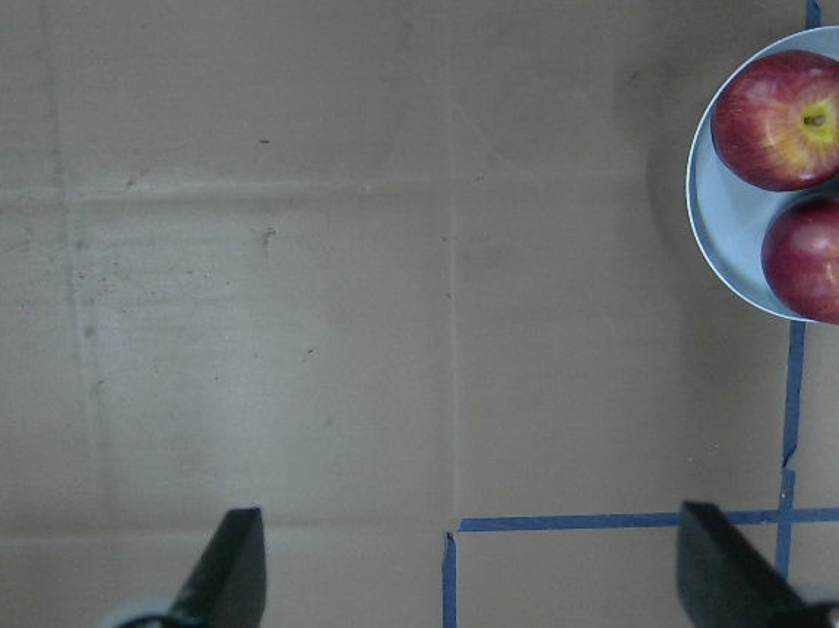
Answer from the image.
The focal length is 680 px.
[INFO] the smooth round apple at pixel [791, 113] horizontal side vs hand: right
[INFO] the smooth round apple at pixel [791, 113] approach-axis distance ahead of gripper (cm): 22.0
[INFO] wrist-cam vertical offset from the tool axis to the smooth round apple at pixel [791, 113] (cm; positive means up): +12.6
